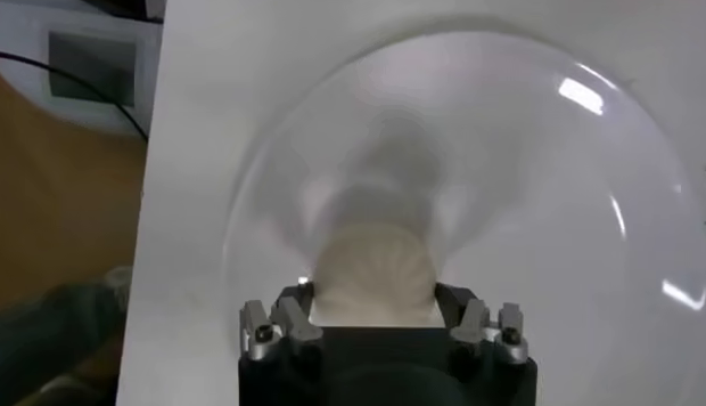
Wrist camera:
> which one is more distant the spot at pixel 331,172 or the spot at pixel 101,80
the spot at pixel 101,80
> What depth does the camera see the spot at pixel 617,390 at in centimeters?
26.4 centimetres
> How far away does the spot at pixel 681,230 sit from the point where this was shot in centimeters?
25.0 centimetres
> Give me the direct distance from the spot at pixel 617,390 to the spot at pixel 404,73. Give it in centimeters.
26.7 centimetres
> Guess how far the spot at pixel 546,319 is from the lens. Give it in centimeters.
26.4 centimetres
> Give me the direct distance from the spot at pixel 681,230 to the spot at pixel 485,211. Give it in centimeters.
13.1 centimetres
